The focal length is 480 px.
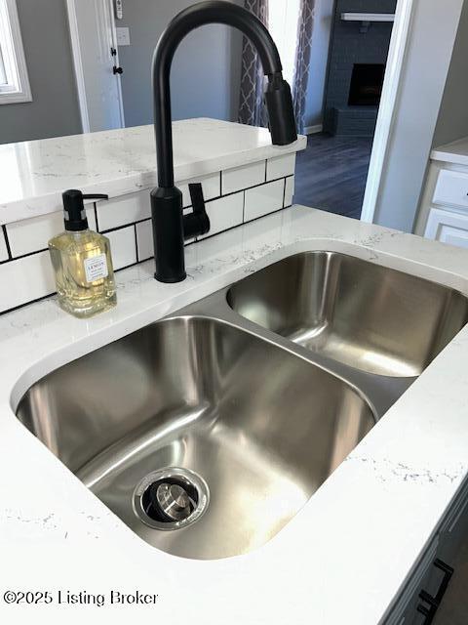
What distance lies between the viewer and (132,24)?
11.5ft

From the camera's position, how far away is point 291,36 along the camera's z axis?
5.41 meters

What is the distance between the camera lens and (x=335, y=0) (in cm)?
563

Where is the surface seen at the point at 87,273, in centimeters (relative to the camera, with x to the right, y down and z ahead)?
(-21, -6, 71)

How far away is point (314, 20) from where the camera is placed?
543 centimetres

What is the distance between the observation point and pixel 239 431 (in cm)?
81

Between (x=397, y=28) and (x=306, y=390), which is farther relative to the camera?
(x=397, y=28)

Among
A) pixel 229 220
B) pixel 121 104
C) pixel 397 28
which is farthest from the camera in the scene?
pixel 121 104

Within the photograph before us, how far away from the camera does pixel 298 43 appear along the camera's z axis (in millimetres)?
5289

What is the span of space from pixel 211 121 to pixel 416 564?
1.10m

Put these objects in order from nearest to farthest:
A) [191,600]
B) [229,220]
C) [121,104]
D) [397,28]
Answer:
1. [191,600]
2. [229,220]
3. [397,28]
4. [121,104]

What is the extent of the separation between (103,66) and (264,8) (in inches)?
94.0

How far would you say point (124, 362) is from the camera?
753 mm

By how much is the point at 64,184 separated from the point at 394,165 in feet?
5.40

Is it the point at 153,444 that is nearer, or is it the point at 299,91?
the point at 153,444

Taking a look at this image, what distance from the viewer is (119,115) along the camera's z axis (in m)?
3.24

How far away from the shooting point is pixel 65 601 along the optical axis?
375 mm

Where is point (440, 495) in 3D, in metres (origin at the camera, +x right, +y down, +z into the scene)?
(0.20, 0.17, 0.46)

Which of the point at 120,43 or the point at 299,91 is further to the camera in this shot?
the point at 299,91

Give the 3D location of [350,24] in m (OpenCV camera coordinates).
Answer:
(1.41, -3.48, 5.87)

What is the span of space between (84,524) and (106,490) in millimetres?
300

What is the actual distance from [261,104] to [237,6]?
14.8 ft

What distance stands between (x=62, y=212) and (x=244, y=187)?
1.38 feet
